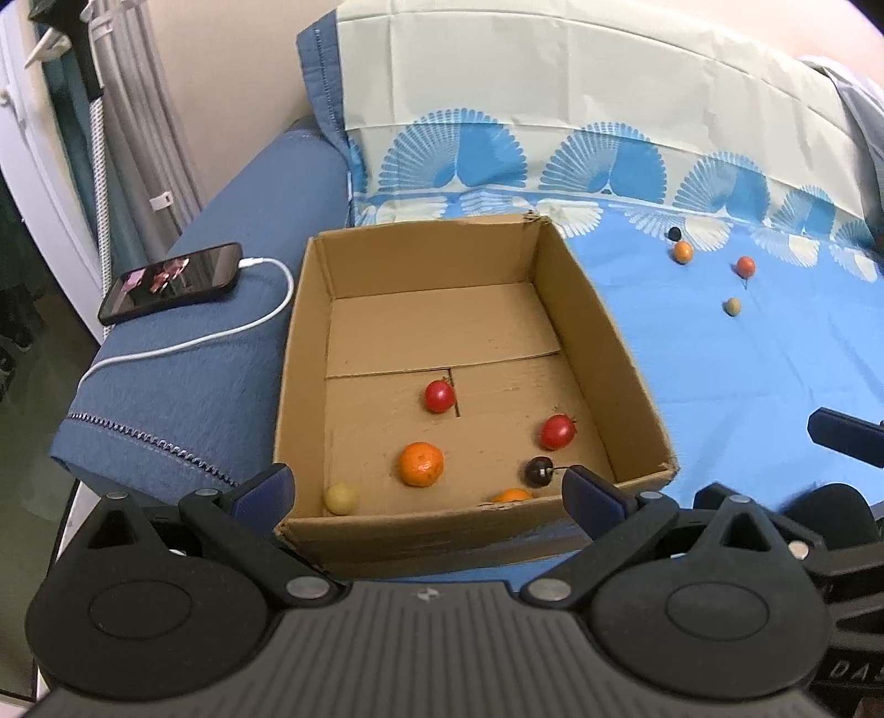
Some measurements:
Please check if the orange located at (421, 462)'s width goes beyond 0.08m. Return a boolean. false
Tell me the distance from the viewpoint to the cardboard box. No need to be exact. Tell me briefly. Around 0.50m.
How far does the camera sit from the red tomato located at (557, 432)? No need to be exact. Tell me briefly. Maybe 0.36m.
